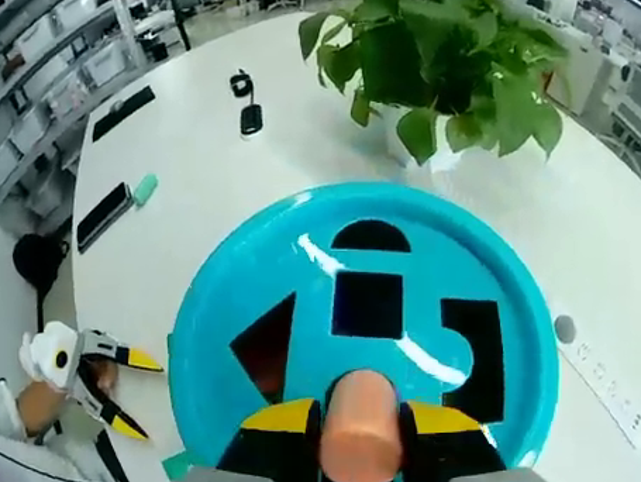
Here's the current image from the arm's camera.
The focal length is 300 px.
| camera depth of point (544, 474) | 18.3 cm |
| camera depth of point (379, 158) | 47.6 cm |
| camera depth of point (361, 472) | 7.4 cm |
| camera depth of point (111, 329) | 36.5 cm |
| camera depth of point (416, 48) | 23.6 cm |
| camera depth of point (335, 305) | 14.0 cm |
